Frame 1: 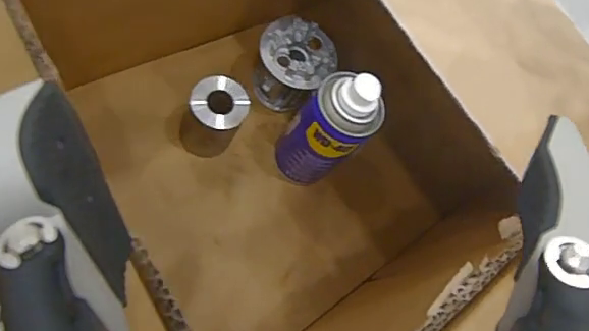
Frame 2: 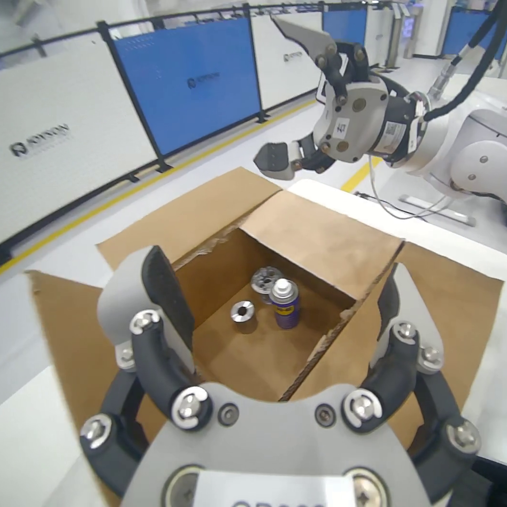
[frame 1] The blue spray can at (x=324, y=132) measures 1.6 in across.
